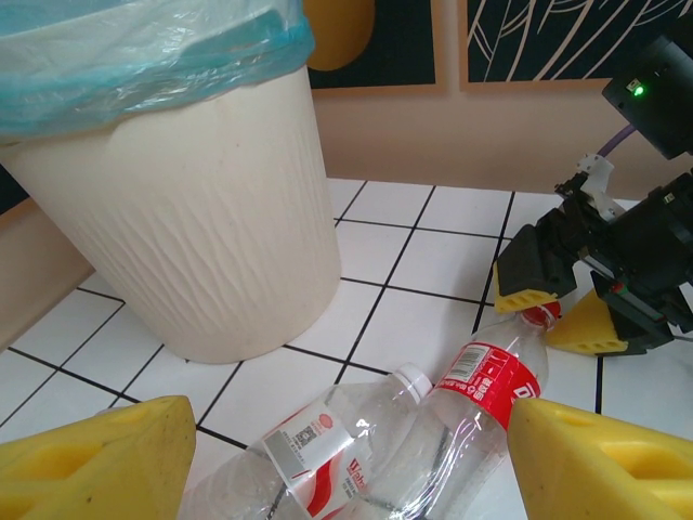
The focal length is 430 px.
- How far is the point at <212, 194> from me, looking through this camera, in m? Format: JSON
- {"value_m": 0.287}
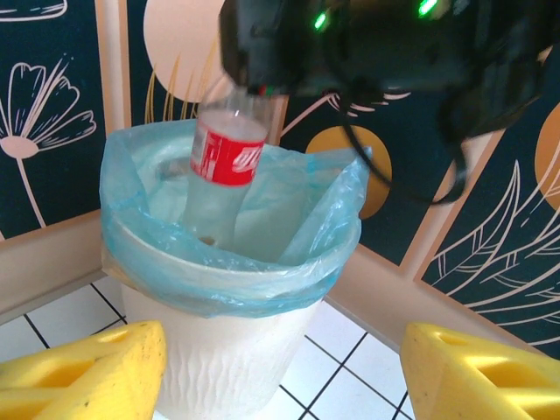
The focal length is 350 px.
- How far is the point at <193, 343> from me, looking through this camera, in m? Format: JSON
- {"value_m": 0.314}
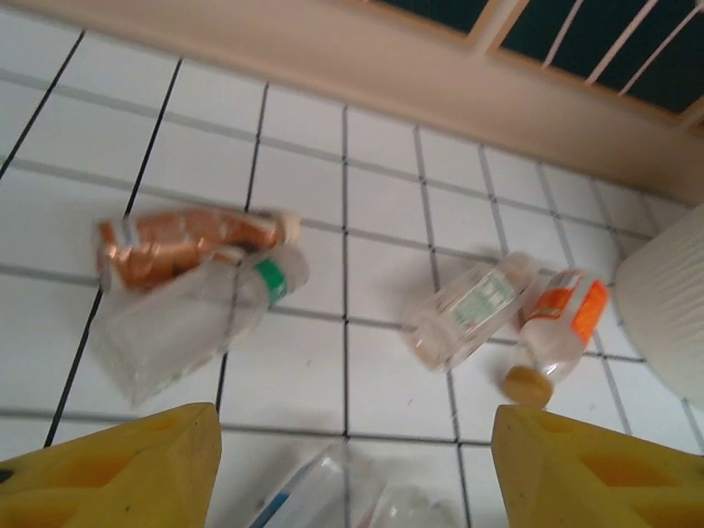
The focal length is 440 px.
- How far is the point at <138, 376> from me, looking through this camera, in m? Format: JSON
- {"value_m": 0.258}
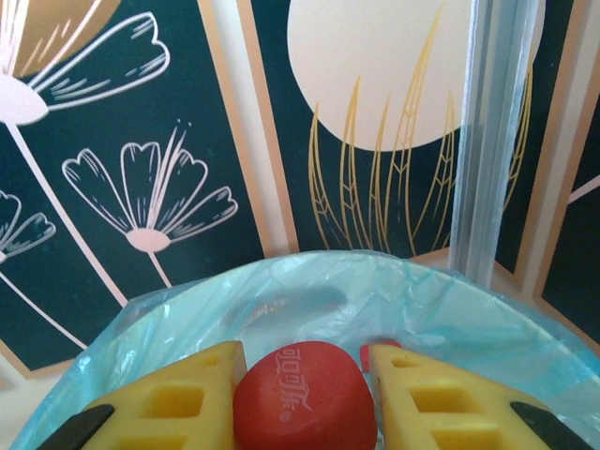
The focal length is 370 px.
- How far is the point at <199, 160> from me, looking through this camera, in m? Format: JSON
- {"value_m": 0.364}
